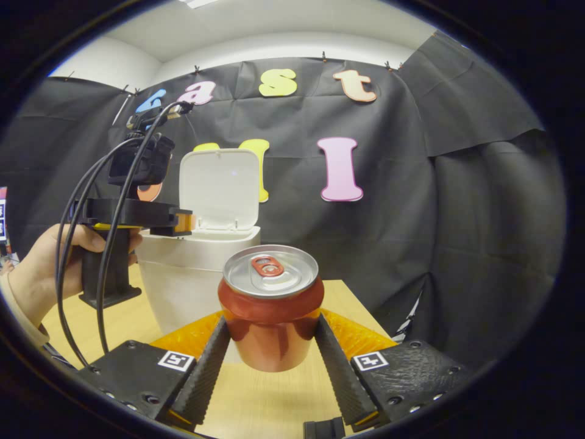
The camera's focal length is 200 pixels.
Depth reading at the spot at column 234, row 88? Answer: 29.5 inches.
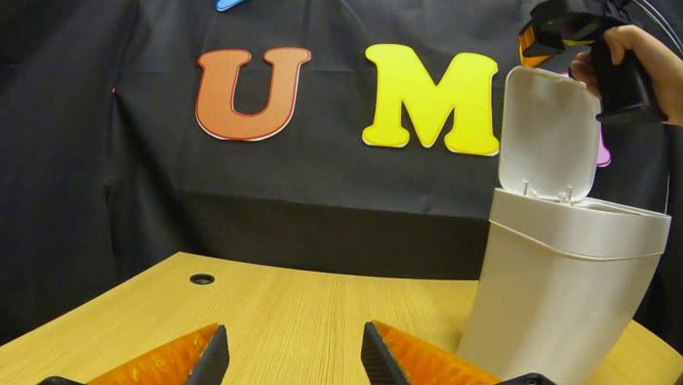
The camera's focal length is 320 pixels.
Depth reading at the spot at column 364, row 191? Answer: 27.2 inches.
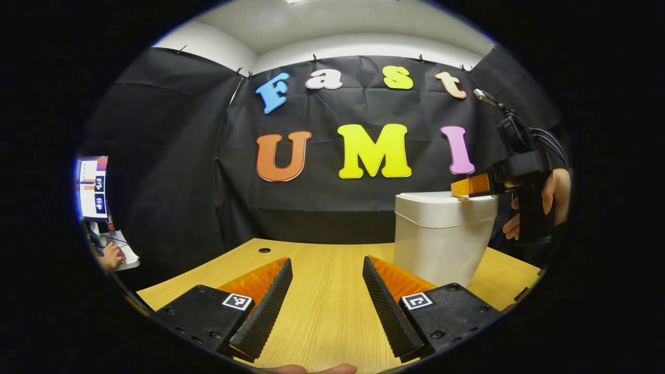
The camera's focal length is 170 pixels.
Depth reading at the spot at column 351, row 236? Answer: 27.7 inches.
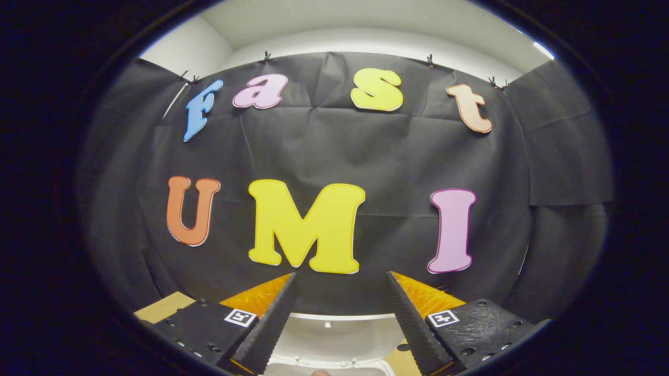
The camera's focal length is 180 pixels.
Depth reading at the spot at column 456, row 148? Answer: 19.0 inches.
